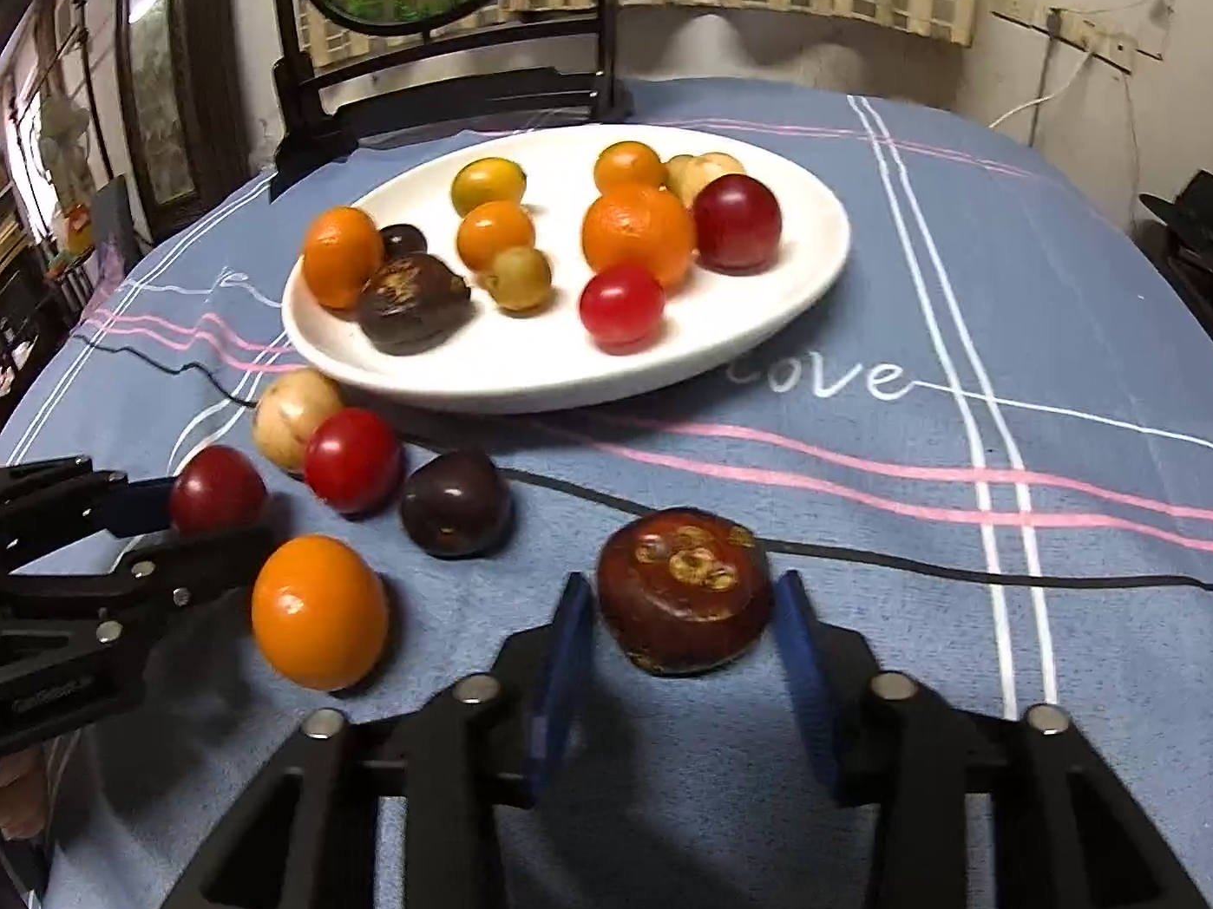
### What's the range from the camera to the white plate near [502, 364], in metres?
0.183 m.

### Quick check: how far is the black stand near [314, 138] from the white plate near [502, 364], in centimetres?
49.2 cm.

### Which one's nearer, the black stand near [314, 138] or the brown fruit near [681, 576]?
The brown fruit.

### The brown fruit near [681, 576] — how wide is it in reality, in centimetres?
3.9 cm.

